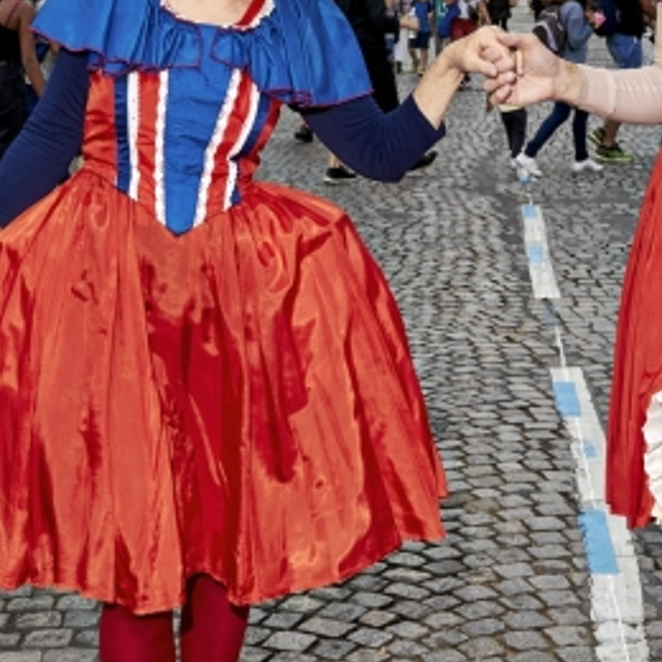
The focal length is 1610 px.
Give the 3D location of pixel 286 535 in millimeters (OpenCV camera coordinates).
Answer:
(-72, 342, 2750)

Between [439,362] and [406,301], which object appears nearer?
[439,362]

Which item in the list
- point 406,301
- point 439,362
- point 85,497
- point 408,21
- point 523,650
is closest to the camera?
point 85,497

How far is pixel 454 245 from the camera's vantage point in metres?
9.49

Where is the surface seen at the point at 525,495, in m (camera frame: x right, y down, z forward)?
(0.60, 0.51, 4.98)

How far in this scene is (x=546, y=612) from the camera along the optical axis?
406 cm

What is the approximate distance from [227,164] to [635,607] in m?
1.83

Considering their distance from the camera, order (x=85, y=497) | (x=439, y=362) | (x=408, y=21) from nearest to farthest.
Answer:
(x=85, y=497), (x=439, y=362), (x=408, y=21)

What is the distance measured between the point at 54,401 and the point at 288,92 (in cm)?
68

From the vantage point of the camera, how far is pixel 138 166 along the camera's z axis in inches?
111

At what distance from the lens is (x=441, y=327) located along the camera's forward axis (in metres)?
7.34

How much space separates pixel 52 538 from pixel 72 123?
0.73 metres

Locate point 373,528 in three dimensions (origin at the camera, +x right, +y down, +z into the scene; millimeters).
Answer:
(74, 337, 2798)

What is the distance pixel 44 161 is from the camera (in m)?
2.91

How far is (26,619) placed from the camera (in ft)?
13.7

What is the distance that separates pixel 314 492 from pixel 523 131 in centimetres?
1081

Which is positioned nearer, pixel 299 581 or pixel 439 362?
pixel 299 581

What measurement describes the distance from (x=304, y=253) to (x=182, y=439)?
378 millimetres

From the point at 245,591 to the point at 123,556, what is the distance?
214mm

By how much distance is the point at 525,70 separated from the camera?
284cm

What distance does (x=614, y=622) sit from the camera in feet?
13.0

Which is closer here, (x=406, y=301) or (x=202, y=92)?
(x=202, y=92)

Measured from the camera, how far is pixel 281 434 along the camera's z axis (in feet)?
9.05
